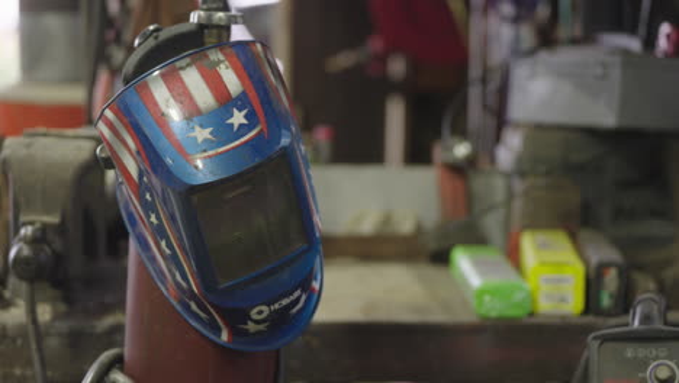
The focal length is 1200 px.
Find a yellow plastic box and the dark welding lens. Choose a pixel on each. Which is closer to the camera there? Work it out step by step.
Yellow plastic box: pixel (553, 272), depth ≈ 167.3 cm
Dark welding lens: pixel (251, 219), depth ≈ 123.4 cm
Depths: 123.4 < 167.3
Closer to the camera: dark welding lens
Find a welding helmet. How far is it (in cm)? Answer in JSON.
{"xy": [221, 193], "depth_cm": 121.2}
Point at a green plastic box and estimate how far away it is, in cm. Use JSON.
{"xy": [491, 282], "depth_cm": 166.1}
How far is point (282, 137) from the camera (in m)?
1.233
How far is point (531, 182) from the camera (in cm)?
187.4
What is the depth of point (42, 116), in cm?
197.4
